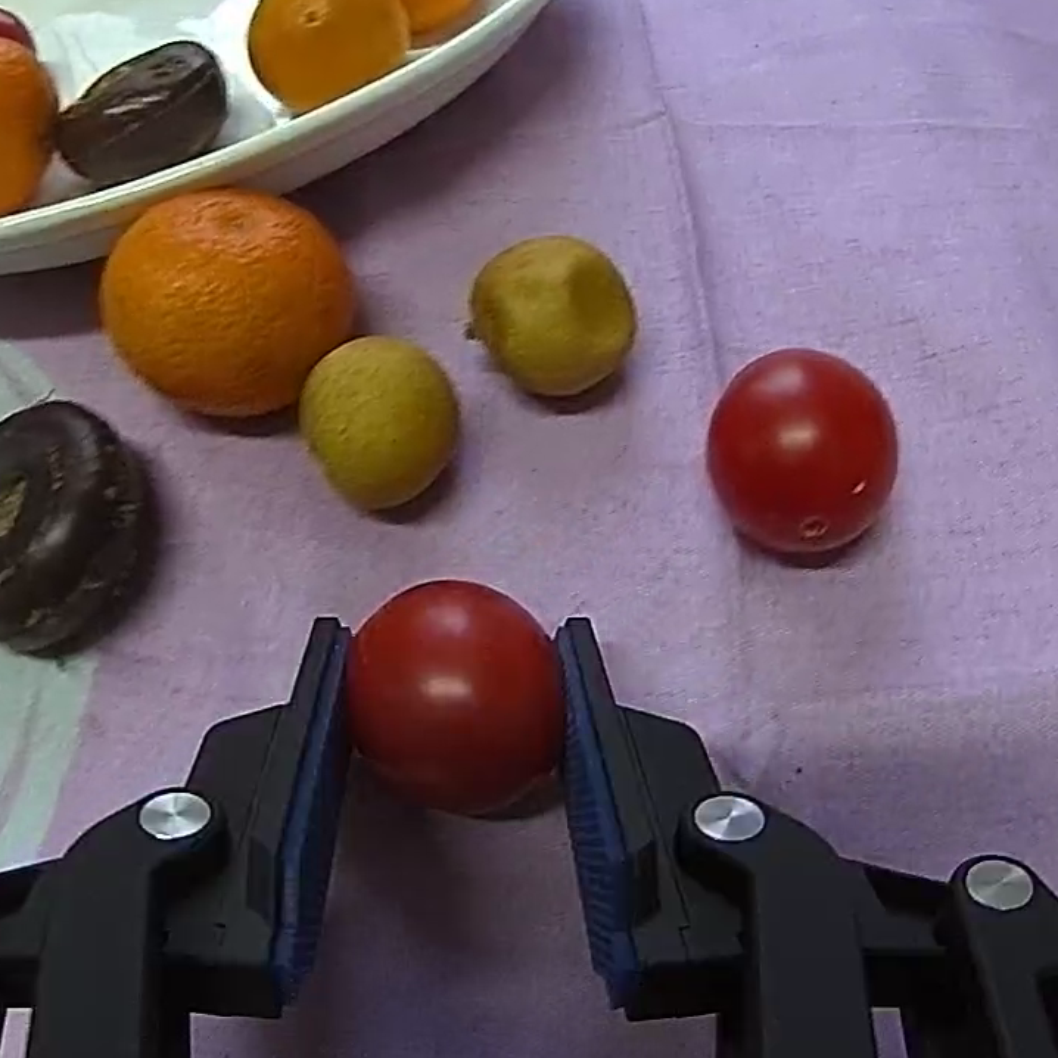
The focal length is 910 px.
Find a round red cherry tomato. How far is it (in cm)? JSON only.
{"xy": [456, 694], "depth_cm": 10.2}
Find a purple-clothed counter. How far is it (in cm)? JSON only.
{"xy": [1039, 151], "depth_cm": 17.2}
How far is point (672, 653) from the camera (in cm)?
12.6
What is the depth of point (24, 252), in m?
0.165
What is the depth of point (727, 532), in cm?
13.5
